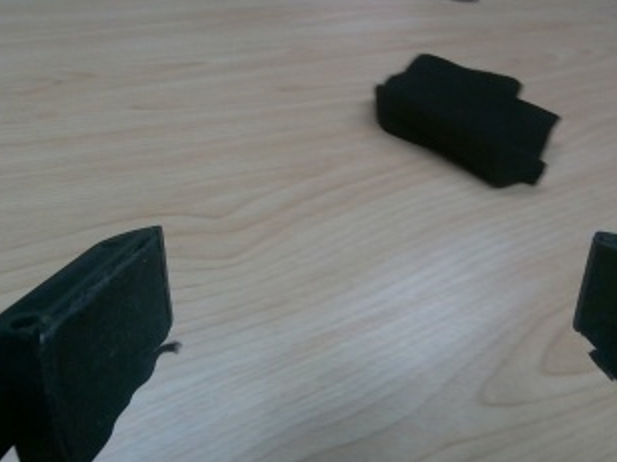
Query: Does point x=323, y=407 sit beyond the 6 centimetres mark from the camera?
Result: yes
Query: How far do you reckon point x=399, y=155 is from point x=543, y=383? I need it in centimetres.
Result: approximately 13.9 centimetres
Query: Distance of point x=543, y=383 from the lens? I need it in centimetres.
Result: approximately 14.5 centimetres
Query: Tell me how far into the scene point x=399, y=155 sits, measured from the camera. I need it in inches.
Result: approximately 9.5 inches
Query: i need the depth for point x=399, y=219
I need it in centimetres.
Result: approximately 20.3 centimetres
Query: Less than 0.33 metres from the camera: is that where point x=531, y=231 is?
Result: yes
